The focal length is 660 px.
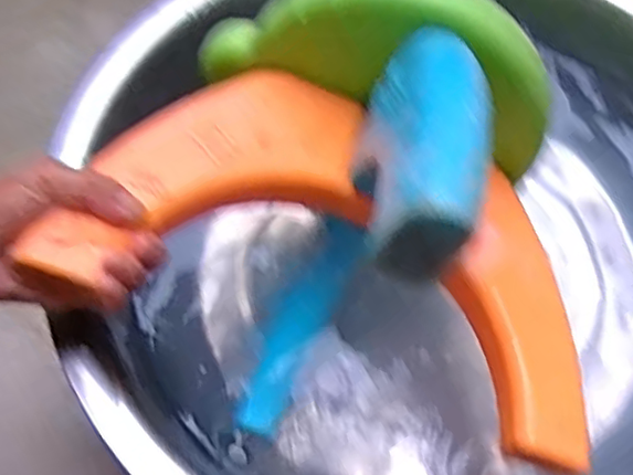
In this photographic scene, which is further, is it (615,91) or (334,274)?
(615,91)

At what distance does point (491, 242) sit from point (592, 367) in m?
0.18

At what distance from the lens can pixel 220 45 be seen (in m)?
0.47

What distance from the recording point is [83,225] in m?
0.36

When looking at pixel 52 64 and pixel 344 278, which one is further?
pixel 52 64

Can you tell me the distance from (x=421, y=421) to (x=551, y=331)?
0.12m

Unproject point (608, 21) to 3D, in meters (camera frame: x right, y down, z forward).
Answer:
(0.266, -0.197, 0.600)

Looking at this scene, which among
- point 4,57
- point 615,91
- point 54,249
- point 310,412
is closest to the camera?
point 54,249

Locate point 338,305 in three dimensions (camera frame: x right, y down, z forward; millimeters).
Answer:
(16, 50, 481)

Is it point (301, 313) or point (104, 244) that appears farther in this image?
point (301, 313)

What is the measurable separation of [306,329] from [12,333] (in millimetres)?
290

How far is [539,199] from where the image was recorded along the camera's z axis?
504mm

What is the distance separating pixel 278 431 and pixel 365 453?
0.06 m

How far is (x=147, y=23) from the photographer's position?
22.63 inches

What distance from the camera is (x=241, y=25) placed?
0.47 metres

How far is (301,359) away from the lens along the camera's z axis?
1.579 ft

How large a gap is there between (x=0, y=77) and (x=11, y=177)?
1.831 feet

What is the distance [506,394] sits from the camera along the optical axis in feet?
1.28

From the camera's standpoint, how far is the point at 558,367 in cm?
40.9

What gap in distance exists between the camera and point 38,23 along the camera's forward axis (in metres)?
0.86

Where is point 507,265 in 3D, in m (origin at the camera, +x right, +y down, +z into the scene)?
(0.125, 0.018, 0.427)

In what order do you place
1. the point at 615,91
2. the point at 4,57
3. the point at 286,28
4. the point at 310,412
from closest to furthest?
1. the point at 286,28
2. the point at 310,412
3. the point at 615,91
4. the point at 4,57

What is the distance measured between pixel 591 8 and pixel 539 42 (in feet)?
0.18
